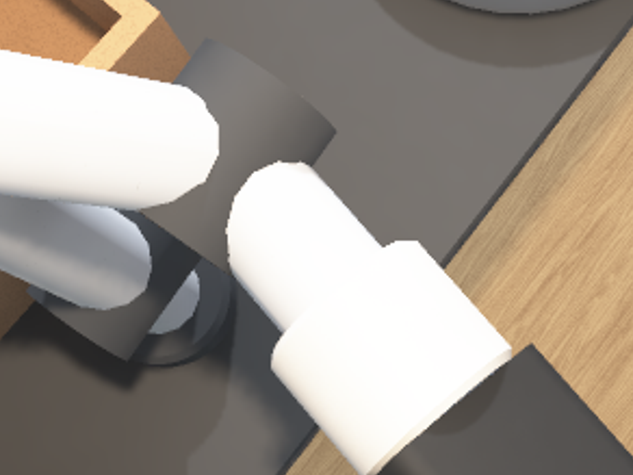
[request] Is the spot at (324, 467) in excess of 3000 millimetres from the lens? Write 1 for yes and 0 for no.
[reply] 0
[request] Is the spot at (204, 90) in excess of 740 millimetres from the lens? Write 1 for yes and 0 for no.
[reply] 0
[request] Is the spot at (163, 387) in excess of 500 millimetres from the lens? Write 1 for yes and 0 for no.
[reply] 1
